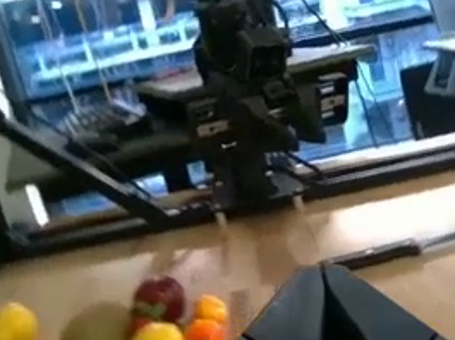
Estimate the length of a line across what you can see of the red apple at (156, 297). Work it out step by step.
Physical size ~ 4.6 cm
Edge pixels: (134, 295), (185, 301)
Size in pixels = sqrt((185 - 134)**2 + (301 - 295)**2) = 51 px
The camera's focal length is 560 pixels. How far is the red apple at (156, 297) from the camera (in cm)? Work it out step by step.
Distance from the camera = focal length * physical size / size in pixels = 560 * 4.6 / 51 = 50.5 cm
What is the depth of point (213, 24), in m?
0.607
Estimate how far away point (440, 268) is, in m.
0.521
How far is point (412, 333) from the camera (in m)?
0.074
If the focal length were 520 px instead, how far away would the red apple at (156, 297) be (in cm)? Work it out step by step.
Distance from the camera = focal length * physical size / size in pixels = 520 * 4.6 / 51 = 46.9 cm
